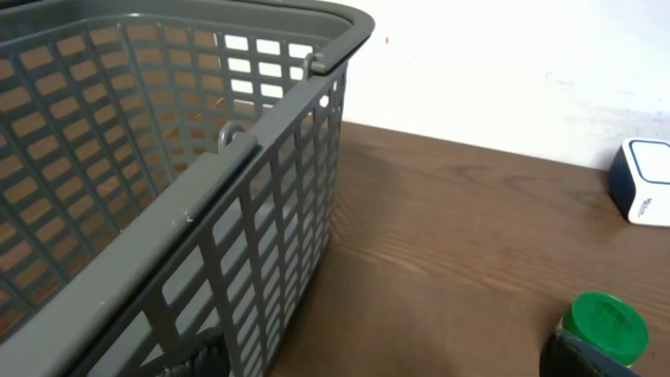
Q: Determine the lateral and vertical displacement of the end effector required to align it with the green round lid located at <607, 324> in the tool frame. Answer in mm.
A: It's 203 mm right and 167 mm down in the gripper's frame.
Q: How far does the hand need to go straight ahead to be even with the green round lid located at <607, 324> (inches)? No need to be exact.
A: 8 in in the pointing direction.
